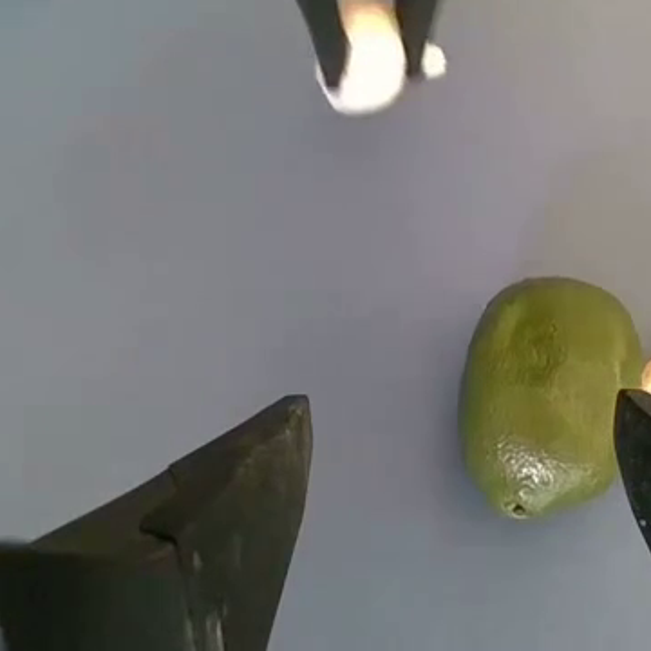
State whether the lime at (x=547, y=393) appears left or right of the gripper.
Right.
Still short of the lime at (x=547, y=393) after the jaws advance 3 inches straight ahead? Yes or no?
No.
